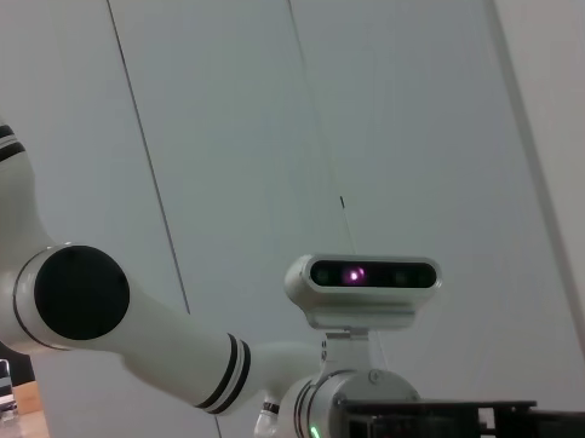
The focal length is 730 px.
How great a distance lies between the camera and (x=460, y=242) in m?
1.529

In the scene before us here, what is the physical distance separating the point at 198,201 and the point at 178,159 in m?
0.098

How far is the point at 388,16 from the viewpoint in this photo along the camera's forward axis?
1.470 meters

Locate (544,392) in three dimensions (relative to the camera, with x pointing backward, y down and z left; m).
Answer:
(-1.553, 0.361, -0.522)

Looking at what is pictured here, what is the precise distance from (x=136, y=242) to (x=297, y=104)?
45.1 centimetres

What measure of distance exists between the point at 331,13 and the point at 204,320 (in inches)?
27.45

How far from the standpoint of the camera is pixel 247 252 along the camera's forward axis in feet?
5.123

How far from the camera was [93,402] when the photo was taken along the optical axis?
1.589m

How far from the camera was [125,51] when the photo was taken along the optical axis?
152.1 centimetres

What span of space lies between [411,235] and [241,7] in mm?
585

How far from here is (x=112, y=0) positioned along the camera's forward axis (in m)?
1.512

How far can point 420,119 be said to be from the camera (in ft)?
4.893

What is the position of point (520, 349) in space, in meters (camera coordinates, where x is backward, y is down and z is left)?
(-1.549, 0.271, -0.472)

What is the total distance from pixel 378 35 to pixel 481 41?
0.199 meters

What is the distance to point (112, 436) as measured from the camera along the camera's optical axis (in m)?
1.590

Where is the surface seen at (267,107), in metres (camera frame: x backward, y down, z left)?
(-1.518, -0.233, 0.053)

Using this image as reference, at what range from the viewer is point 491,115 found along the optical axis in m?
1.468

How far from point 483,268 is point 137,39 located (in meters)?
0.859
